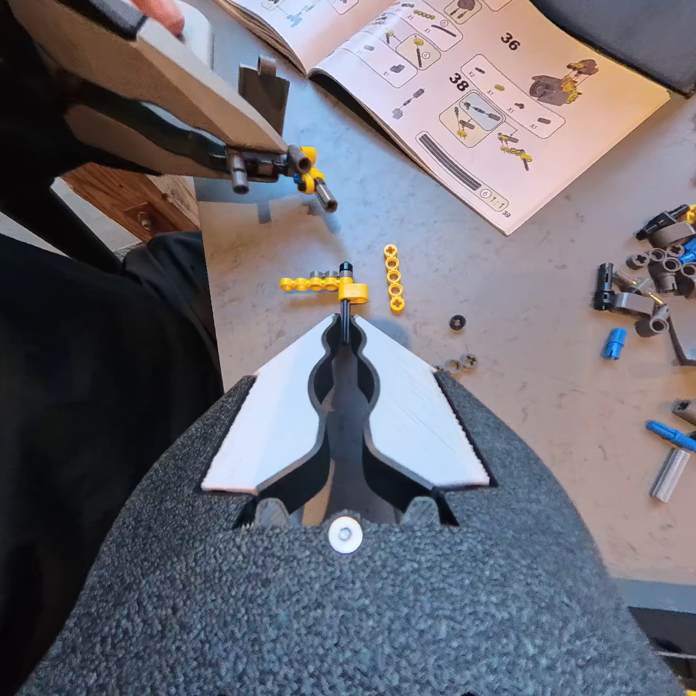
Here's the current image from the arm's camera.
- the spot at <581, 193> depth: 16.0 centimetres
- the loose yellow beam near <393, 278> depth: 16.4 centimetres
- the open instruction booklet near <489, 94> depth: 17.9 centimetres
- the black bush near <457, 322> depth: 15.3 centimetres
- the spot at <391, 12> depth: 19.4 centimetres
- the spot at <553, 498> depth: 6.2 centimetres
